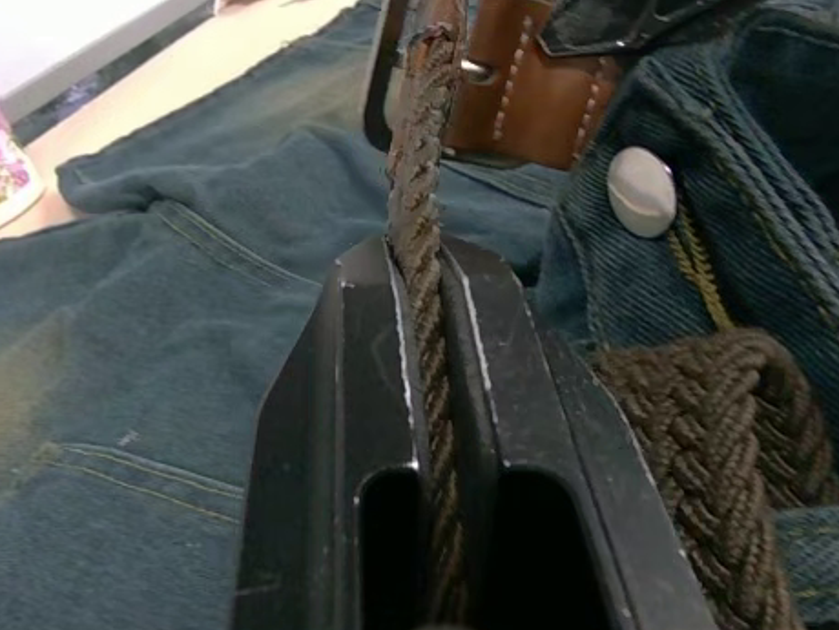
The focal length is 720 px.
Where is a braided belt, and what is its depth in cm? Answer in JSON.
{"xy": [416, 172], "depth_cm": 8.6}
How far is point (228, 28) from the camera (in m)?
0.630
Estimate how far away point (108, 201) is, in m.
0.360
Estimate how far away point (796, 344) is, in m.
0.105
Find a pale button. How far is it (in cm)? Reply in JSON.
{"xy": [641, 190], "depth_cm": 13.1}
